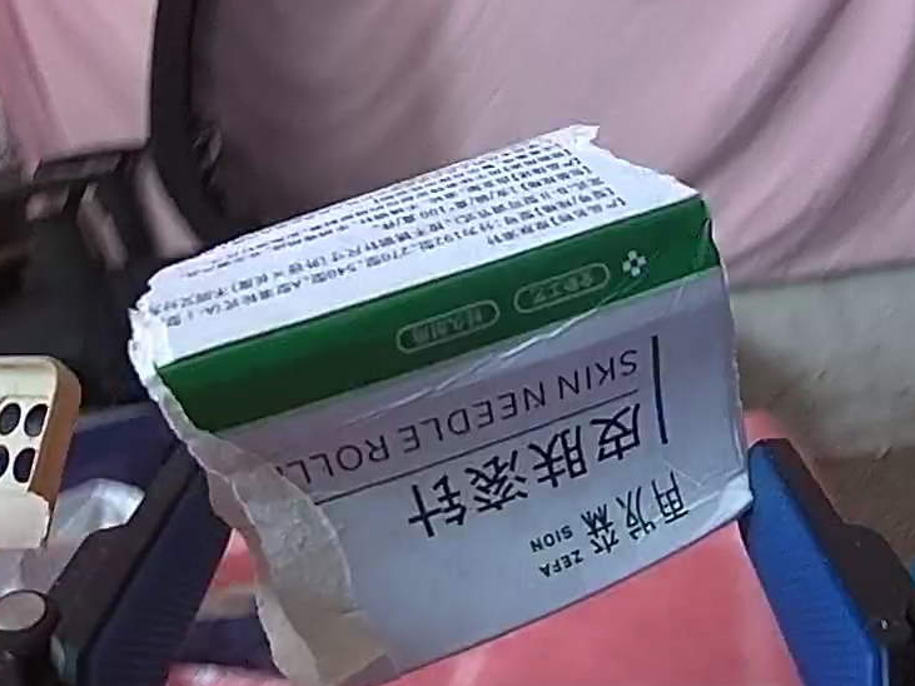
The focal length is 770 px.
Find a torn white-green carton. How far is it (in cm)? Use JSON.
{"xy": [491, 409], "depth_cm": 9.3}
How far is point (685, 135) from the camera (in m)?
1.003
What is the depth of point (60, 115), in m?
1.253
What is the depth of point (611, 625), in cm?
25.3
